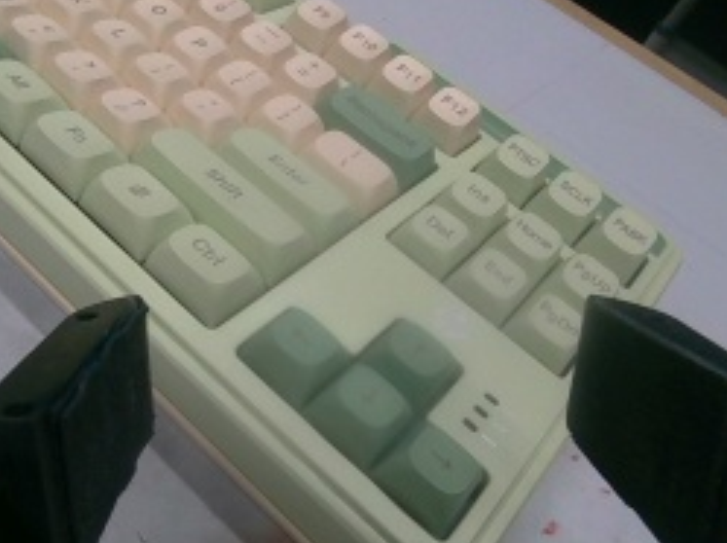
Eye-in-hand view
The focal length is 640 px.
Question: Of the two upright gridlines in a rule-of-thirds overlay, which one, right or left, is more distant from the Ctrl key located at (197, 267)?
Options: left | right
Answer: right

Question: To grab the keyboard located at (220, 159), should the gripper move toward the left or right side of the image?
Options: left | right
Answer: left

